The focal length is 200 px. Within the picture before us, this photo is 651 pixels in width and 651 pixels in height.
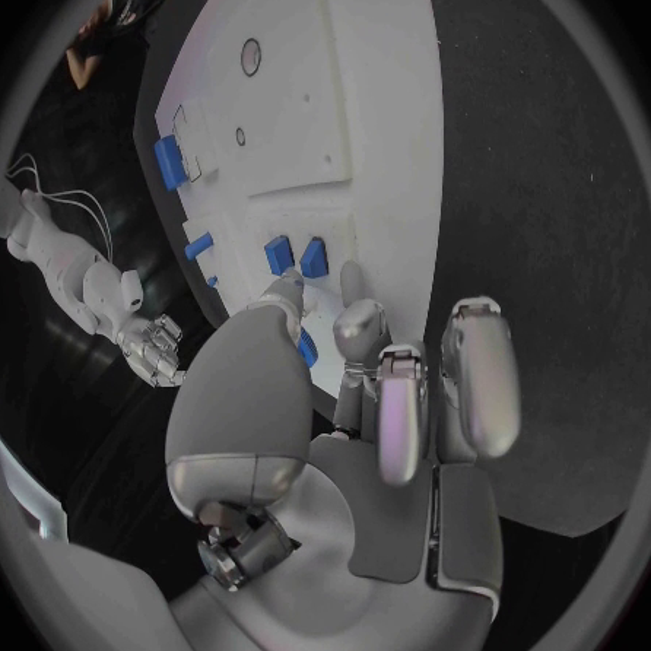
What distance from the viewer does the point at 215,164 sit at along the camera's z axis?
162 millimetres

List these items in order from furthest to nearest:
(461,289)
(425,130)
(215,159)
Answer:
1. (215,159)
2. (461,289)
3. (425,130)

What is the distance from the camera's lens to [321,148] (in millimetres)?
94

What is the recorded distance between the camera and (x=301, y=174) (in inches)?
4.41

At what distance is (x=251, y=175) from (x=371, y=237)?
0.11 m

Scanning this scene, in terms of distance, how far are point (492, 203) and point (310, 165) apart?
0.10 m

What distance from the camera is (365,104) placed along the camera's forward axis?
0.07m

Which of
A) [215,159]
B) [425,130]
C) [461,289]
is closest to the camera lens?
[425,130]

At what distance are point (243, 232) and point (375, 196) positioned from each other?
6.25 inches

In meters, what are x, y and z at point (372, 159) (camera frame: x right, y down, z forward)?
(0.024, -0.069, 0.088)

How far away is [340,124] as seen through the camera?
0.269 ft

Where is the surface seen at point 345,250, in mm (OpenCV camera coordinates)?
(13, -39, 126)

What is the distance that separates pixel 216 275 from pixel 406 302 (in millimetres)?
292

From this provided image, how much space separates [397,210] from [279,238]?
0.298 ft

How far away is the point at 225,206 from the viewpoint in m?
0.20

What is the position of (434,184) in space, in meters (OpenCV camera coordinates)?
(0.051, -0.053, 0.077)

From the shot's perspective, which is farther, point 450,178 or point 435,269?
point 435,269

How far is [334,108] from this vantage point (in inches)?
3.03

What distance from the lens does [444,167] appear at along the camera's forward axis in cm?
7.0

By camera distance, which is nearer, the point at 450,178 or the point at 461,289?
the point at 450,178

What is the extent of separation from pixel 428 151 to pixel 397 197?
2.6 centimetres

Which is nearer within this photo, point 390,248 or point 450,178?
point 450,178

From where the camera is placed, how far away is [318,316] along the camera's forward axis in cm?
19.5
